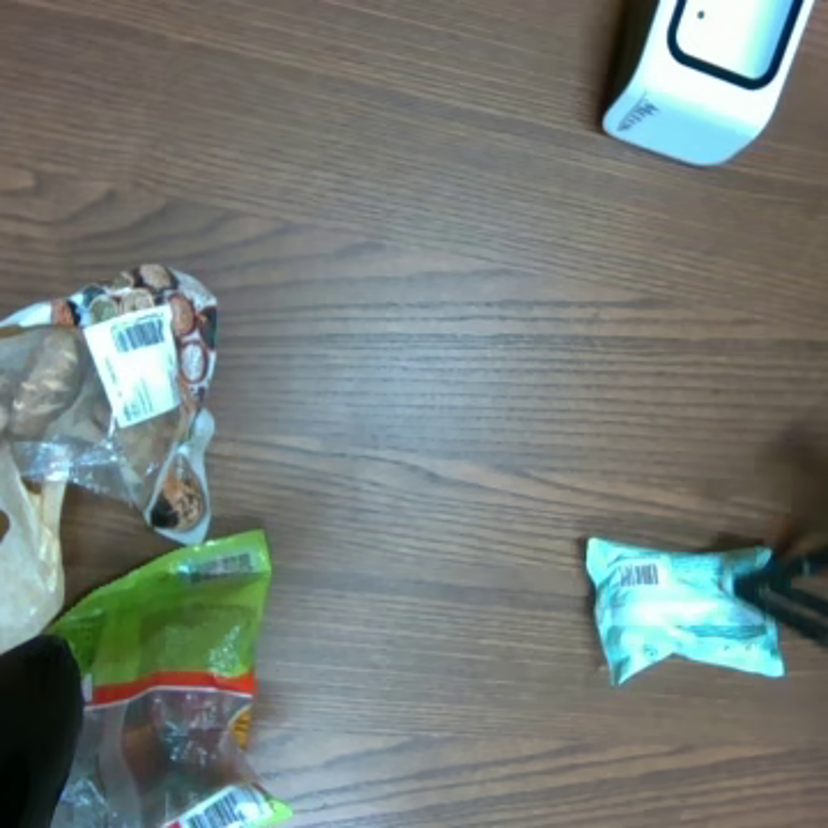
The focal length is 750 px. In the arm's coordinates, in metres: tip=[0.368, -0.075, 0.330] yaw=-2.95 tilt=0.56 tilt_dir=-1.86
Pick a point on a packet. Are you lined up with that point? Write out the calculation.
Packet: at (162, 631)
Where the gripper would land: (292, 495)
Error right in the picture ≈ -0.065 m
Error up in the picture ≈ -0.066 m
Picture right, in the arm's axes = (cos(yaw), sin(yaw)) = (cos(-2.95), sin(-2.95)) = (-0.982, -0.190)
Picture up, in the arm's axes = (-sin(yaw), cos(yaw)) = (0.190, -0.982)
Move = error right × picture right + error up × picture up = -0.065 × (-0.982, -0.190) + (-0.066) × (0.190, -0.982) = (0.051, 0.077) m
New position = tip + move = (0.368, -0.075) + (0.051, 0.077) = (0.419, 0.002) m
Distance to move = √(0.051² + 0.077²) = 0.092 m
Lined up (within 0.02 m)? 0.092 ≥ 0.02, so no
